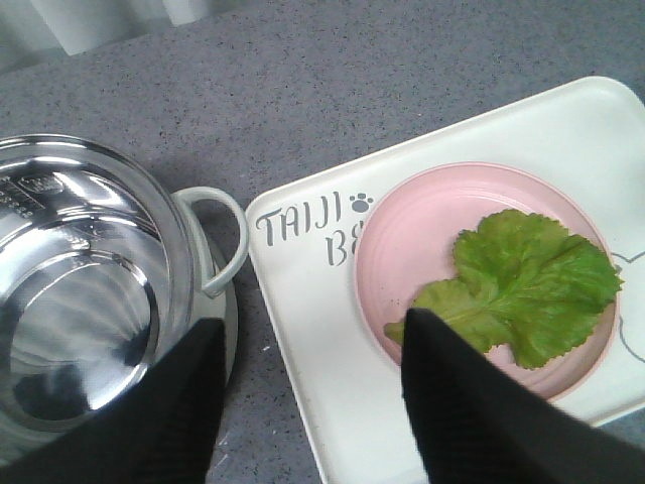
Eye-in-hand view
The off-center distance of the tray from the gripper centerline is 9.6 in right.
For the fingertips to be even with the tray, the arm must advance 13.4 in.
